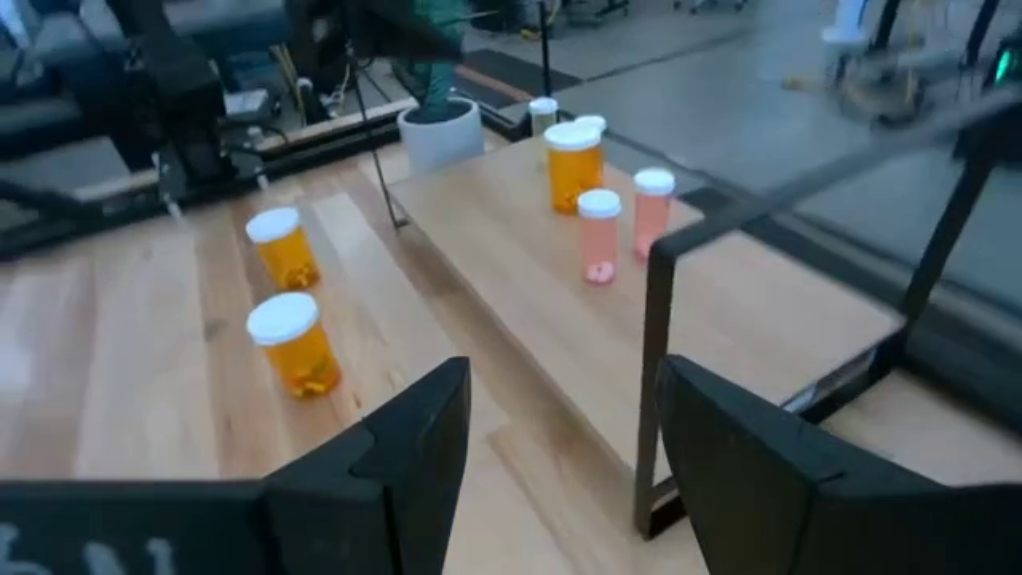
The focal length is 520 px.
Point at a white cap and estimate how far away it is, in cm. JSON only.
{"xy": [285, 317], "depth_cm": 34.2}
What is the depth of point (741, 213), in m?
0.166
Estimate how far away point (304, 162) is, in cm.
70.5
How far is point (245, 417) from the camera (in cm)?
36.4
